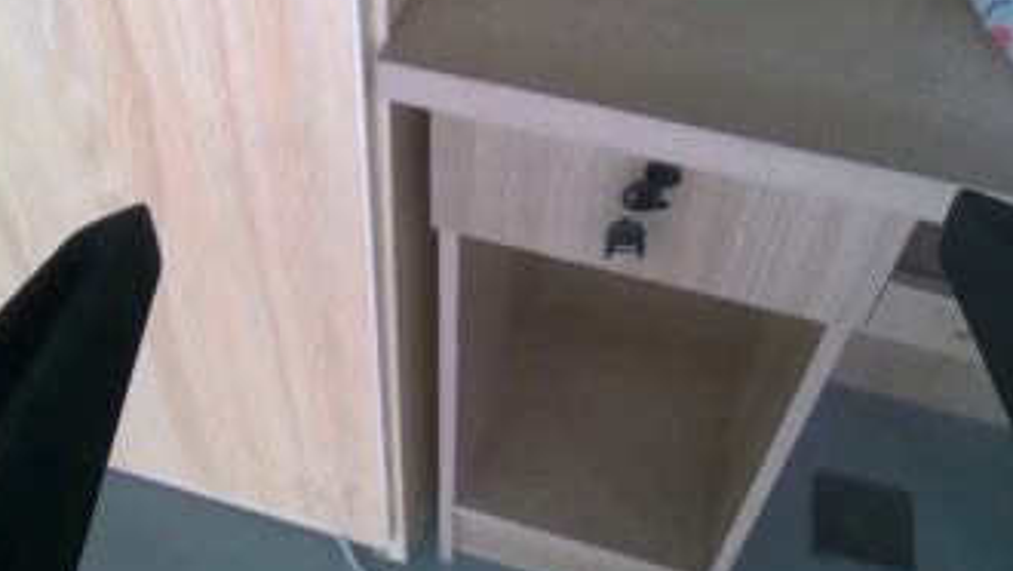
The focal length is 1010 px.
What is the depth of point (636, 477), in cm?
98.7
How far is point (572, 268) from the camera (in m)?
1.13
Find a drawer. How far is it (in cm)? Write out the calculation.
Pixel: (775, 247)
Endpoints: (434, 169), (889, 274)
Size in the image = √((889 − 434)² + (274 − 169)²) = 467 px
Physical size ≈ 26.7 cm
Distance = focal length × physical size ÷ size in the image = 1010 × 26.7 ÷ 467 = 57.7 cm
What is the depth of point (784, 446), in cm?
73.4
